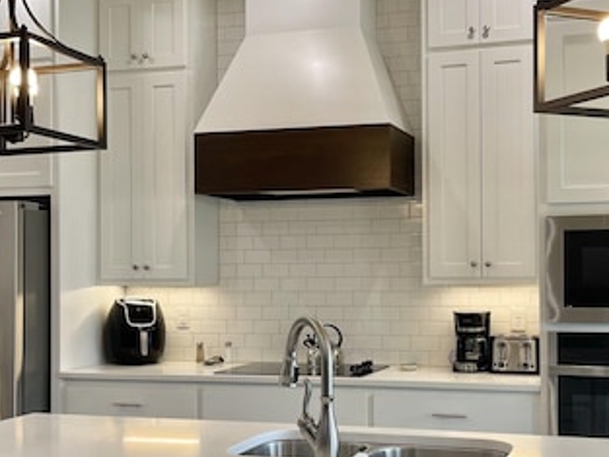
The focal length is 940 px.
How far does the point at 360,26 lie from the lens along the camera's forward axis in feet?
14.4

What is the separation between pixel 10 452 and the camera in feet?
8.14

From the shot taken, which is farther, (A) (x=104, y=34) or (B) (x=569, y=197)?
(A) (x=104, y=34)

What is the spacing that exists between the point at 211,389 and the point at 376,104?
4.91 feet

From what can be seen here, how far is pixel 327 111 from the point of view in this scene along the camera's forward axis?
4.23 meters

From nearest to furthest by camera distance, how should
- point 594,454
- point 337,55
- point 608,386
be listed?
1. point 594,454
2. point 608,386
3. point 337,55

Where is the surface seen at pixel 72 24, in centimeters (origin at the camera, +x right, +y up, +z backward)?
(-113, 100, -469)

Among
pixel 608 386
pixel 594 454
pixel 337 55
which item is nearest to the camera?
pixel 594 454

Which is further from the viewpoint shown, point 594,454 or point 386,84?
point 386,84

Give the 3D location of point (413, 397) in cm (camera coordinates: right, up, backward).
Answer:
(47, -72, -396)

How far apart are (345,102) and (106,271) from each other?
153 cm

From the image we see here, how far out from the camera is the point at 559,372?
371 cm

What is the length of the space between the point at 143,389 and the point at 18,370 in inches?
22.5

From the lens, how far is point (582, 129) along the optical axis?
374 cm

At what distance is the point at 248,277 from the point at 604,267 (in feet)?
6.30

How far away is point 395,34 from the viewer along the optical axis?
4.65 meters

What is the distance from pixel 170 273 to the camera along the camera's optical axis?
4682 millimetres

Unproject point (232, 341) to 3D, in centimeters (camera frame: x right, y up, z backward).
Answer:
(-37, -59, -489)

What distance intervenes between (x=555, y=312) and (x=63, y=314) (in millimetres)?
2323

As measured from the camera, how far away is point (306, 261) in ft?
15.7

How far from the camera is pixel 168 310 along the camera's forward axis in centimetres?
503

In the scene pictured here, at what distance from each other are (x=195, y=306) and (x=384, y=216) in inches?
44.3

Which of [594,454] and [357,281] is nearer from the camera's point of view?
[594,454]
